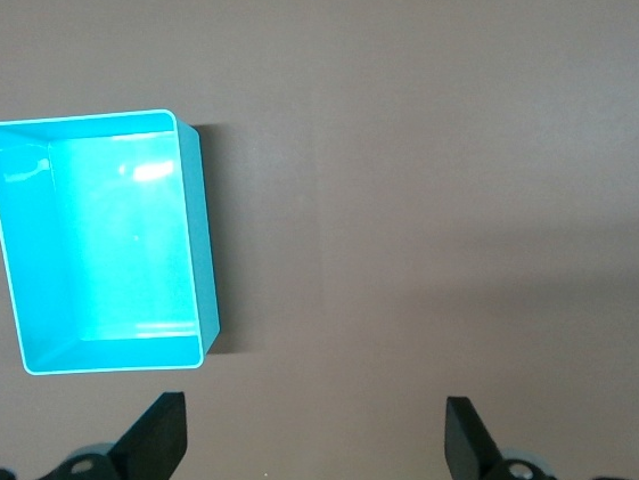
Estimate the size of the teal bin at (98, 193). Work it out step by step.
Physical size ≈ 32.4 cm
Edge pixels: (87, 116), (116, 370)
Apparent size = √((116 - 87)² + (370 - 116)²) = 256 px
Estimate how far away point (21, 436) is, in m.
0.696
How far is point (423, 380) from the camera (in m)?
0.661
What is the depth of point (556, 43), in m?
0.583
